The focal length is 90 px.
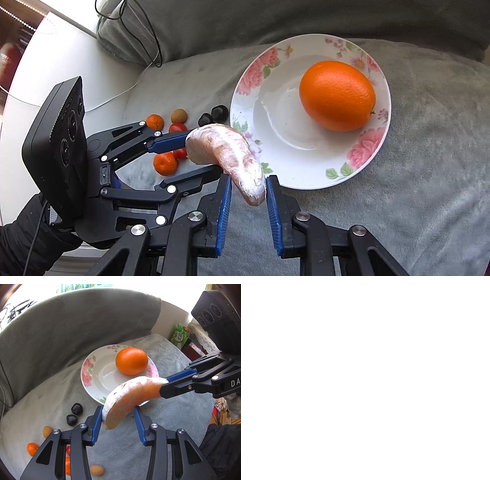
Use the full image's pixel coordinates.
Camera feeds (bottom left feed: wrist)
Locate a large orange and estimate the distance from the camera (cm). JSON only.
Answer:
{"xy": [132, 361], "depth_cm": 18.7}

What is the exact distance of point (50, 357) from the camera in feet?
0.617

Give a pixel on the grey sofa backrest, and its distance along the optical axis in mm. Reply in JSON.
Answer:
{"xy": [75, 321], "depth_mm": 166}

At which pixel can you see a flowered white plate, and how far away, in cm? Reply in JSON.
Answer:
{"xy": [84, 374], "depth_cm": 19.0}

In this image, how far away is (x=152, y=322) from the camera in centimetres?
32.5

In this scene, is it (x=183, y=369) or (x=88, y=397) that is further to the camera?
(x=183, y=369)

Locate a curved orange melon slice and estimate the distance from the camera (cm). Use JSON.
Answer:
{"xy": [132, 392], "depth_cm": 10.3}

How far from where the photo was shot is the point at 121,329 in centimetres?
27.8

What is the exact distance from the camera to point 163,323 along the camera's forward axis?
41.9cm

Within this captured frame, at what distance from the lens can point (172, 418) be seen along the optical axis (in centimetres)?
18.3

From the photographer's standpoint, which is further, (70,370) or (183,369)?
(183,369)

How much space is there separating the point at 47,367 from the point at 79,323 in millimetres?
149

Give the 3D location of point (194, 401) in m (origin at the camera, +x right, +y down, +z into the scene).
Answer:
(0.232, 0.052, 0.211)

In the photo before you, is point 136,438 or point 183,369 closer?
point 136,438

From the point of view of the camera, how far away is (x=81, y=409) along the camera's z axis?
0.168 m

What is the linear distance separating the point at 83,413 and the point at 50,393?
0.343ft

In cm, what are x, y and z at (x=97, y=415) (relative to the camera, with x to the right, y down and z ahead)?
(-2.3, 3.4, 9.5)

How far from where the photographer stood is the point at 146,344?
1.035 ft

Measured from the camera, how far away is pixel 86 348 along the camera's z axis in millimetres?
257

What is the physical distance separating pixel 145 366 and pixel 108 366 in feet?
0.309

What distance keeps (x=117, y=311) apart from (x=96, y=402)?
0.257 meters

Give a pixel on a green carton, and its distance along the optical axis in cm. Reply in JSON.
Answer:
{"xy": [179, 336], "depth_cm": 53.7}
